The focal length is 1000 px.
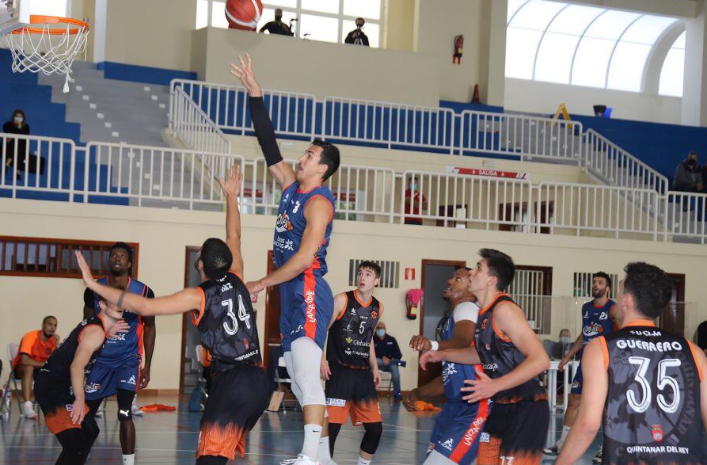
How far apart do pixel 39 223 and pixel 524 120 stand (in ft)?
45.2

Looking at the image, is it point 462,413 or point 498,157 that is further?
point 498,157

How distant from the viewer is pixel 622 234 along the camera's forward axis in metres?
22.4

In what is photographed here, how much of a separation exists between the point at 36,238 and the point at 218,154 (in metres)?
3.43

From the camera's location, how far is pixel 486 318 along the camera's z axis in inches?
241

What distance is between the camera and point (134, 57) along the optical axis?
24.6 meters

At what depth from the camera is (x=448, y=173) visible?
65.1 feet

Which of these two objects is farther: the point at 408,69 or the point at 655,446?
the point at 408,69

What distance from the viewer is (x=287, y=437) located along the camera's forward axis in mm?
12482

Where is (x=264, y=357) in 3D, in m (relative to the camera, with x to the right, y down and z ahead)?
(-1.58, 2.23, 17.85)

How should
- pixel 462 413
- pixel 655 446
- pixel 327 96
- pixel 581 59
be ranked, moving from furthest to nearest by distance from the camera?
pixel 581 59, pixel 327 96, pixel 462 413, pixel 655 446

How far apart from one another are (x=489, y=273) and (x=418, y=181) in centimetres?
1692

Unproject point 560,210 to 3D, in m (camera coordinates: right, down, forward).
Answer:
(4.75, -0.51, 23.05)

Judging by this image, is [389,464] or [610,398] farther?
[389,464]

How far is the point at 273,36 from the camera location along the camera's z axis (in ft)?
79.5

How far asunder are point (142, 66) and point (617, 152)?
38.6ft

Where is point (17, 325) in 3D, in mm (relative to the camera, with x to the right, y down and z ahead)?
(-5430, 1498, 16176)

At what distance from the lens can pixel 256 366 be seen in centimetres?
595

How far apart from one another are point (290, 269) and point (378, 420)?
10.0 feet

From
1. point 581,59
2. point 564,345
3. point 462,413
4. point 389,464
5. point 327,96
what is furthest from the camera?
point 581,59

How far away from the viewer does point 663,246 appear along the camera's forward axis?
20.8 meters

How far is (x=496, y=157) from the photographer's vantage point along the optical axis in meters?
23.8

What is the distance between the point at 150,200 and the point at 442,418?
1304cm
